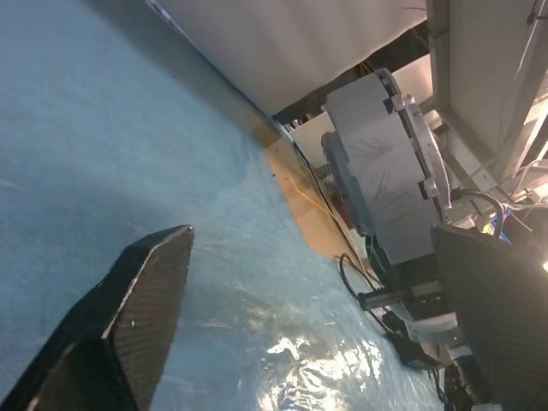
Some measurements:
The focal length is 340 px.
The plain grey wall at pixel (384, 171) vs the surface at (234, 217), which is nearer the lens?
the plain grey wall at pixel (384, 171)
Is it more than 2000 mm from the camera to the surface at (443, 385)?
no
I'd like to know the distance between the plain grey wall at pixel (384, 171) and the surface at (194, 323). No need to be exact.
131 mm
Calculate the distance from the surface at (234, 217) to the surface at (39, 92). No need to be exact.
177 mm
